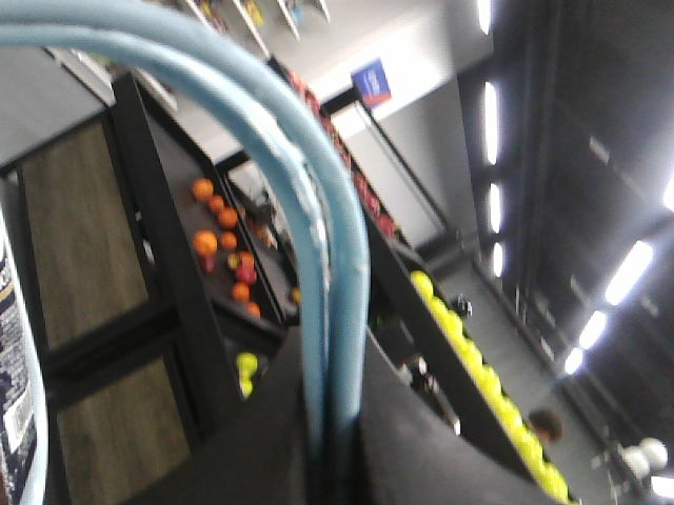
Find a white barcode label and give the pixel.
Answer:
[18, 418]

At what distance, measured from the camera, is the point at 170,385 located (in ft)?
4.484

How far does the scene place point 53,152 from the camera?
7.223ft

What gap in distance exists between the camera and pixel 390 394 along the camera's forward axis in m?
0.086

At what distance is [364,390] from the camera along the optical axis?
0.088 meters

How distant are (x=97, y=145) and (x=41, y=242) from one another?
1.449ft

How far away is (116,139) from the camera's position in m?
2.047

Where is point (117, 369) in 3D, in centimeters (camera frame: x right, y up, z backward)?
(-65.4, -44.3, -165.1)

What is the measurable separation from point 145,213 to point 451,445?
6.076 ft

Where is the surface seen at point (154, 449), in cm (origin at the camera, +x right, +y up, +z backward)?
(-46.3, -59.9, -142.4)

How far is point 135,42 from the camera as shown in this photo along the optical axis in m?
0.068

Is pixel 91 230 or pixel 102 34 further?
pixel 91 230

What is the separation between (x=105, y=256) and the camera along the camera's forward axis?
4.945ft

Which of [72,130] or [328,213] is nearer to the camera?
[328,213]

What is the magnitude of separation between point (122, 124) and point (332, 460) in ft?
7.017

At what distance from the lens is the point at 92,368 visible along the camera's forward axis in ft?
5.697

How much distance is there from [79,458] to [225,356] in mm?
559

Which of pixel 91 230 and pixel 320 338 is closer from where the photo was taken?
pixel 320 338
